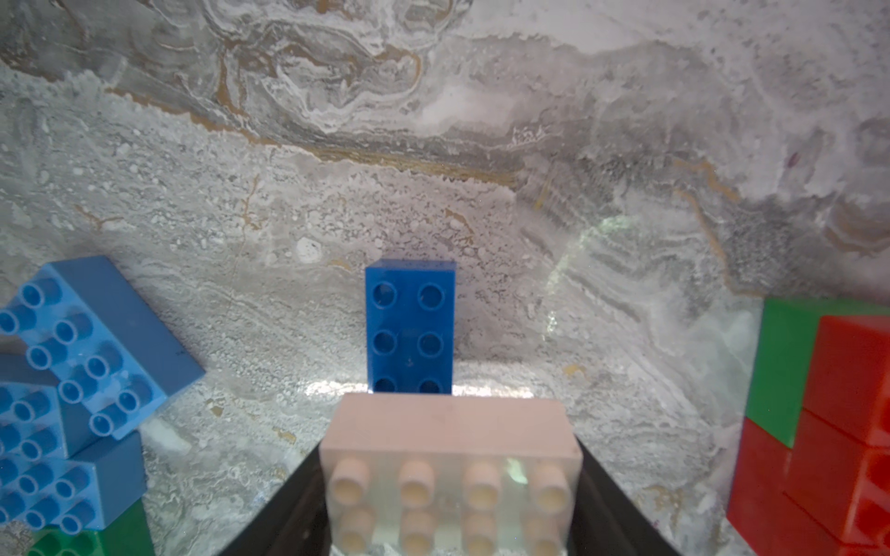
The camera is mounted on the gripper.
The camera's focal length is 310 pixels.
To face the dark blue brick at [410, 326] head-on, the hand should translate 13 millimeters to the left and 22 millimeters up.
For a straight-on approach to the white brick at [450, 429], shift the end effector 1 millimeter to the right and 23 millimeters up.
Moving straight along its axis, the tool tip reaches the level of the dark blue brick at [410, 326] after 29 millimeters.
